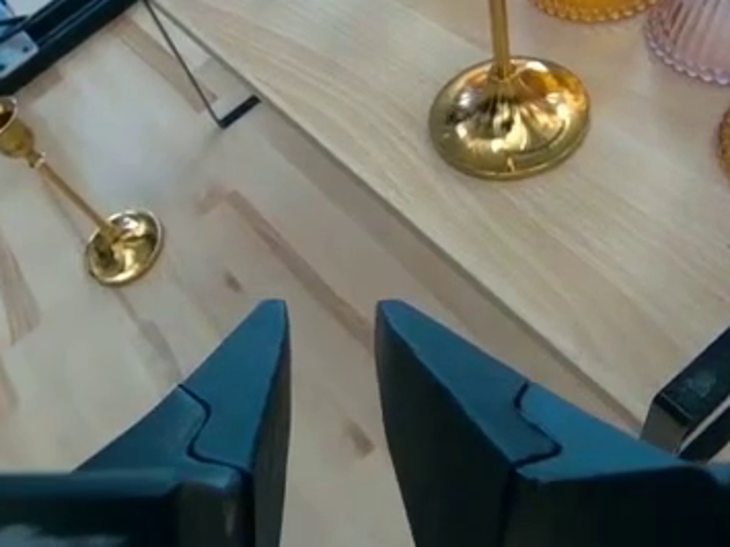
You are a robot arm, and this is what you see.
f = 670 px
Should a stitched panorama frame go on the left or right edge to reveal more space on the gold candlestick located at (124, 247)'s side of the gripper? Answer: left
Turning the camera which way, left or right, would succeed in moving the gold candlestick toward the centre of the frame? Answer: left
